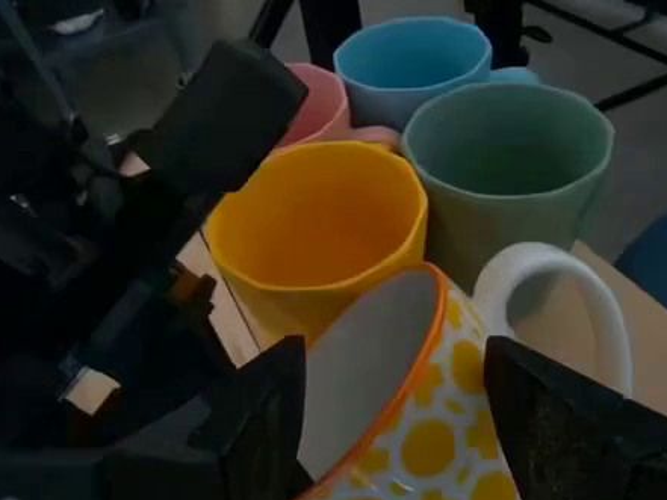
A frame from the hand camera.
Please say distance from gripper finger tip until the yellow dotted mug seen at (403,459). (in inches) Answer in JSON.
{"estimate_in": 0.8}
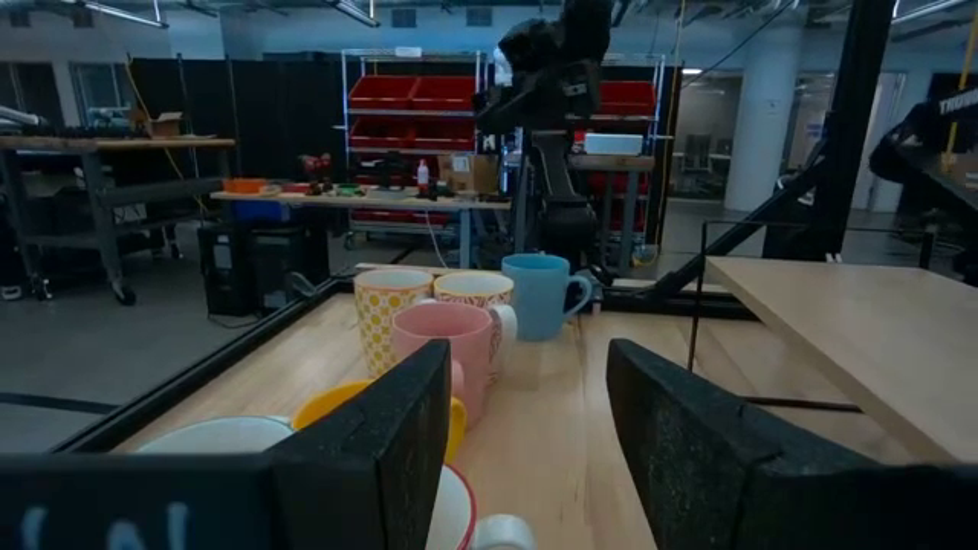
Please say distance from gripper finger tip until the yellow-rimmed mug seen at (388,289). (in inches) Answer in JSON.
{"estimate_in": 16.2}
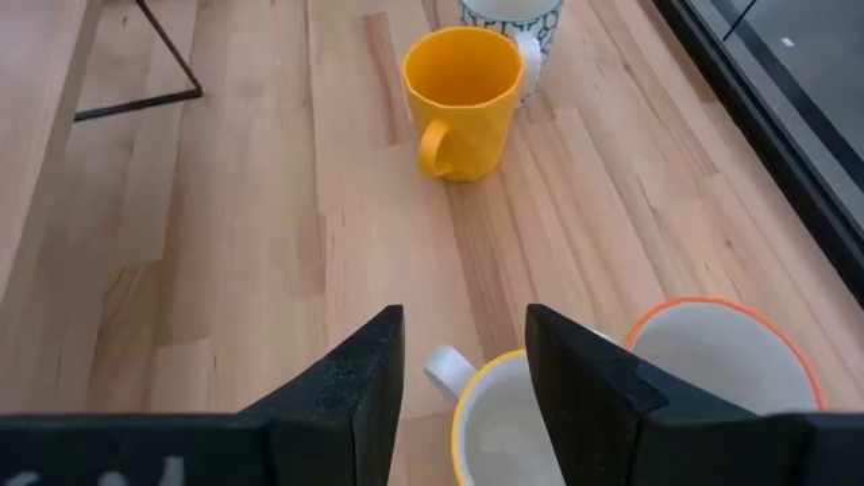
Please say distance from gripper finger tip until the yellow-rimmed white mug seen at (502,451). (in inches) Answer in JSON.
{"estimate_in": 7.1}
